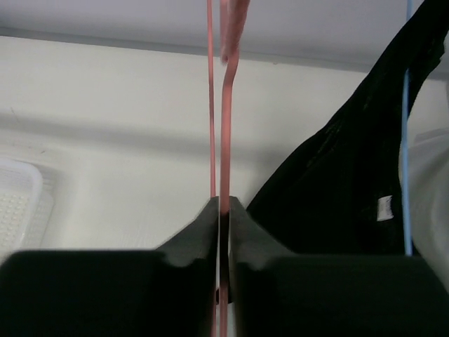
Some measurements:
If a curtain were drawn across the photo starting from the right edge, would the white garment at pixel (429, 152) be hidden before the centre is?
Yes.
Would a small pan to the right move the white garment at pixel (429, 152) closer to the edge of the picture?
No.
